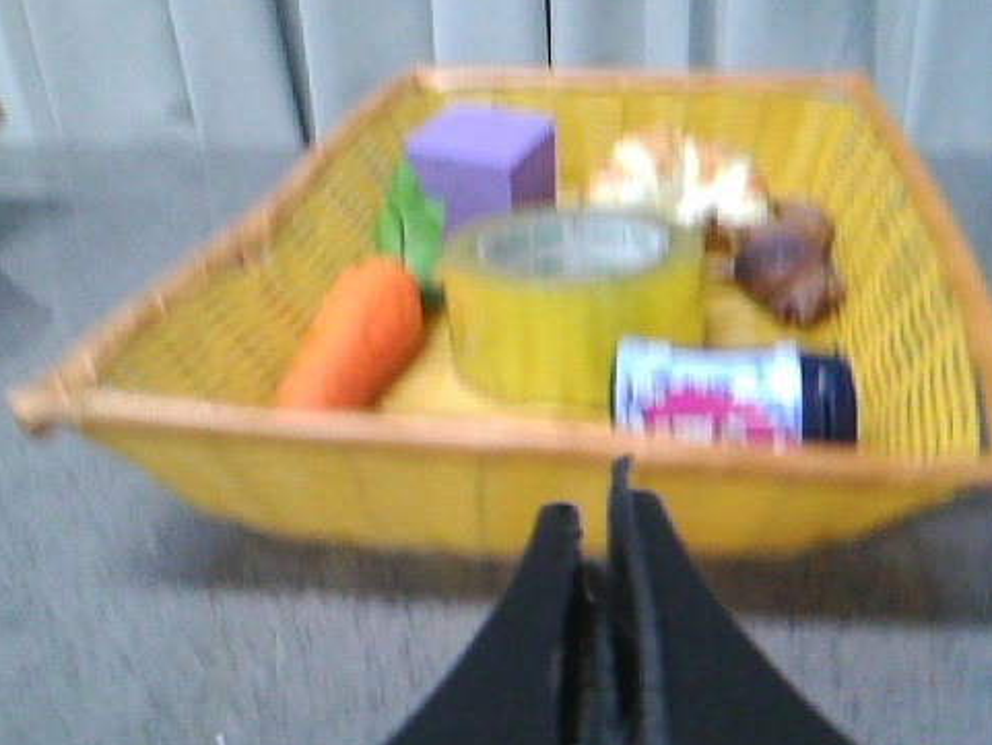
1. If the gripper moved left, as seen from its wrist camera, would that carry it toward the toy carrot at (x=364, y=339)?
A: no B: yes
B
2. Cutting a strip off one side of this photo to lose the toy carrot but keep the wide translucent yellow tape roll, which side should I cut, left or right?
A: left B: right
A
